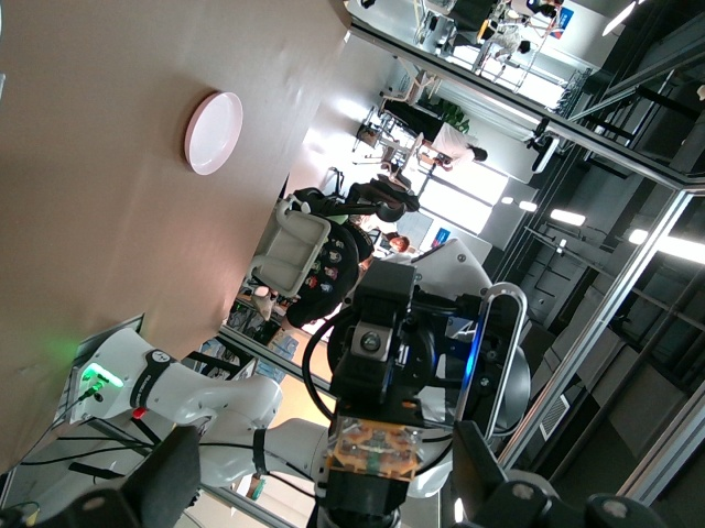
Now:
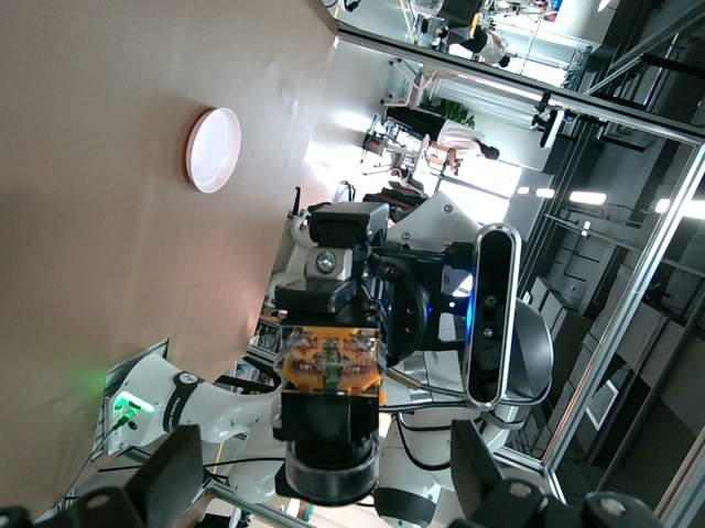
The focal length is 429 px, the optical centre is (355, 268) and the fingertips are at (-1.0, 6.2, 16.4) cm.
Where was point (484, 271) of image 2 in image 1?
[490, 329]
